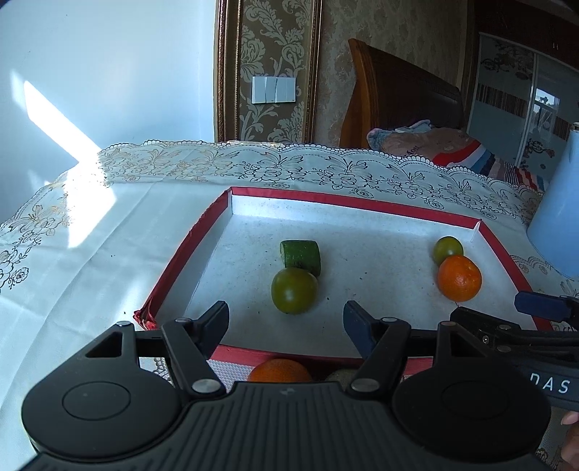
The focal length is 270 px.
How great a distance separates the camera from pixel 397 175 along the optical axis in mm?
458

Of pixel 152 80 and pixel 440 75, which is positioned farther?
pixel 440 75

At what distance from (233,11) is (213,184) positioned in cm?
58.4

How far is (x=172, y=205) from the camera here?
1.034ft

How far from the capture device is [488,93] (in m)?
2.216

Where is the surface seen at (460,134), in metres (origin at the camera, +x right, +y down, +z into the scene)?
(1.154, -0.702, 1.425)

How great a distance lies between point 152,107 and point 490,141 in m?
3.547

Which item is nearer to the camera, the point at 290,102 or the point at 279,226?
the point at 279,226

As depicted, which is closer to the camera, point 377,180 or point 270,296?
point 270,296

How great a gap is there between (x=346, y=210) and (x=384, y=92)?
105.8cm

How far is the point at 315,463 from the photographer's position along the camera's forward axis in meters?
0.037

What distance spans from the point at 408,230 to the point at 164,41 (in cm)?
74.6

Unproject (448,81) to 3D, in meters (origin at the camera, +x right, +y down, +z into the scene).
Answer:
(1.409, -1.377, 1.728)

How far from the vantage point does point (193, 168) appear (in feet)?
1.377

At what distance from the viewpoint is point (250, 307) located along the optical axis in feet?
0.663

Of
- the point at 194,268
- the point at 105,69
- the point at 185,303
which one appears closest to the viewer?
the point at 185,303

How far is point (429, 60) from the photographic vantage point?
1.387 m

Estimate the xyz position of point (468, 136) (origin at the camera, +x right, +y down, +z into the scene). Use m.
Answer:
(1.331, -0.761, 1.536)

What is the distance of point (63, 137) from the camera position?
503 millimetres

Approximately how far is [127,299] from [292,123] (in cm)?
86.3

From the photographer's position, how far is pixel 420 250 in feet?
0.886

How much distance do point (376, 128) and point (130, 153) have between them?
0.942 meters

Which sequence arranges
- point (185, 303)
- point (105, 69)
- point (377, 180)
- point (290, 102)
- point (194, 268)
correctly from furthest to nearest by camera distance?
point (290, 102) > point (105, 69) > point (377, 180) > point (194, 268) > point (185, 303)
